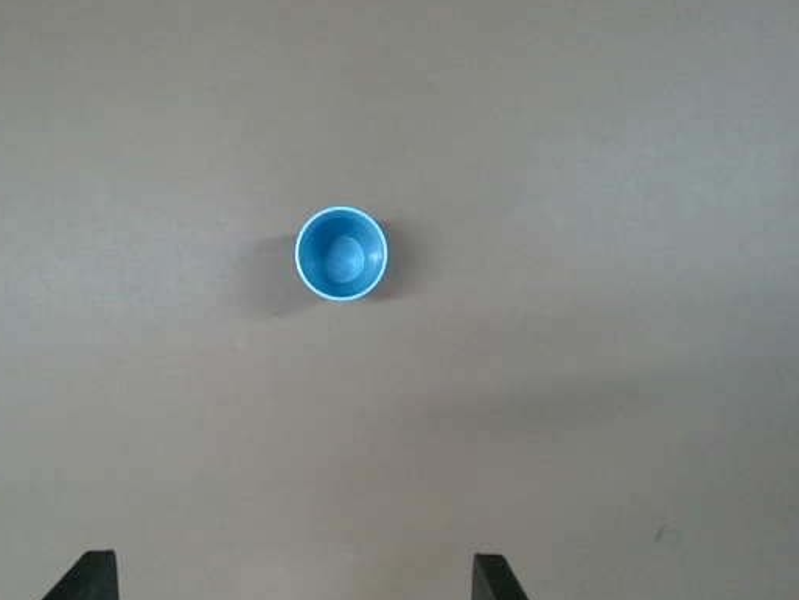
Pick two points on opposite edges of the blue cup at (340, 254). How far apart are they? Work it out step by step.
True span: about 8.3 cm
Endpoints: (296, 254), (387, 254)
Span in pixels = 387 - 296 = 91 px
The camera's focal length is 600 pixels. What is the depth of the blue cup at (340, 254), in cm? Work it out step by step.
Depth = focal length * true span / span in pixels = 600 * 8.3 / 91 = 54.7 cm
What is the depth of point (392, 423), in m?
0.628
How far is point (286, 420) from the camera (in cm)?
62.8
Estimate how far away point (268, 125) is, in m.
0.593
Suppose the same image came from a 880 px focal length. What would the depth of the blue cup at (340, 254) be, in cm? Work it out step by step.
Depth = focal length * true span / span in pixels = 880 * 8.3 / 91 = 80.3 cm
